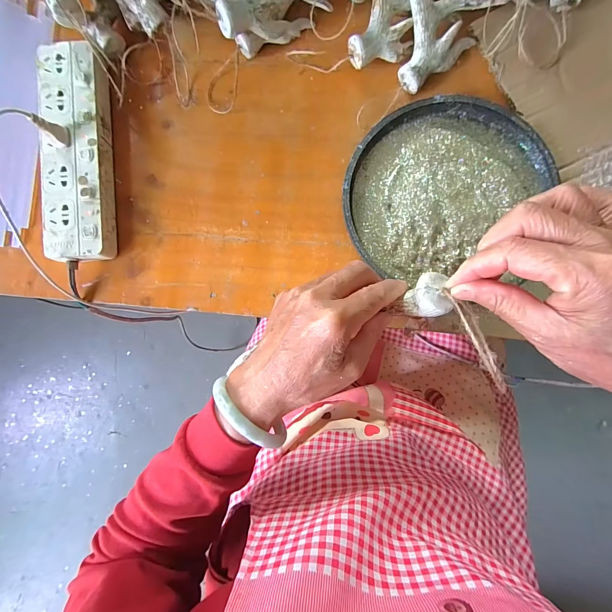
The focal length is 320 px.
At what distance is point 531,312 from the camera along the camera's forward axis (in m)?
0.188

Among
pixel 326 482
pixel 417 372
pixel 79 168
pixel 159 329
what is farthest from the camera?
pixel 159 329

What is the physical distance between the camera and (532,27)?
0.364 m

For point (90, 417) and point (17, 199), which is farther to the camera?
point (90, 417)

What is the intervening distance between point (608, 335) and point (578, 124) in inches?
13.41

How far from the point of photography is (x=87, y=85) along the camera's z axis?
0.375 metres

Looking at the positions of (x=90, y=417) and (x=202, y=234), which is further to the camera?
(x=90, y=417)

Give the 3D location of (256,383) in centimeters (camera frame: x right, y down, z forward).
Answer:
(-3.5, 5.5, 23.0)

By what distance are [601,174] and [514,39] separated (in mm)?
182

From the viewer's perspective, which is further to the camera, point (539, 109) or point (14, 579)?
point (14, 579)

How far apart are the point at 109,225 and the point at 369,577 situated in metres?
0.415

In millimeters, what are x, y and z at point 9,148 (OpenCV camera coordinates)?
(-346, -184, 375)

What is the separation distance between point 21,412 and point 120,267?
3.215 ft

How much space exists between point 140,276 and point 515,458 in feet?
1.785

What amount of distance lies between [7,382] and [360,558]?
1299 mm

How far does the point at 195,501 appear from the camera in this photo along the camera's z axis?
0.244m

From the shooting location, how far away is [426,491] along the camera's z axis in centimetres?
27.1

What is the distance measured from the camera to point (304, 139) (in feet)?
1.276

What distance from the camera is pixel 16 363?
3.324 feet

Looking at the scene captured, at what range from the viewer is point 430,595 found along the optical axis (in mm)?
195

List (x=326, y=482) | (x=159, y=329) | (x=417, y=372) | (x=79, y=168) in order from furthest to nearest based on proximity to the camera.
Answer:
(x=159, y=329) > (x=417, y=372) > (x=79, y=168) > (x=326, y=482)

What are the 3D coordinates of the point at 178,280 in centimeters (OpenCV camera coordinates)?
(-15.2, -3.1, 38.5)

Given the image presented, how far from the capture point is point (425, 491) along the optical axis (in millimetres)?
270
